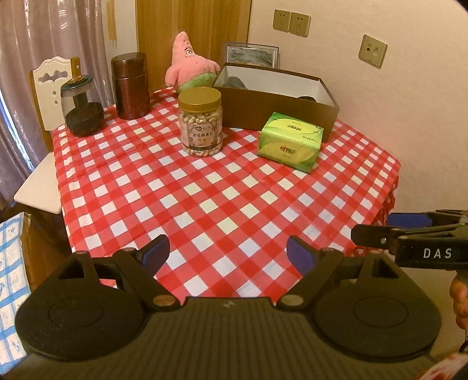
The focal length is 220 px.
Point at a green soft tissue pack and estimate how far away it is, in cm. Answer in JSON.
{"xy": [291, 141], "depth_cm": 44.4}
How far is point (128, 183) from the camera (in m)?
0.43
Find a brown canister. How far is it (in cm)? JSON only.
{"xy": [130, 86], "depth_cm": 53.5}
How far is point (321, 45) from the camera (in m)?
0.61
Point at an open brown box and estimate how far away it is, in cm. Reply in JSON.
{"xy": [281, 99], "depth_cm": 50.8}
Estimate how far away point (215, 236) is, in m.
0.36
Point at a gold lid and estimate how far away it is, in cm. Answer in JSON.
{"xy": [200, 99], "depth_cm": 42.3}
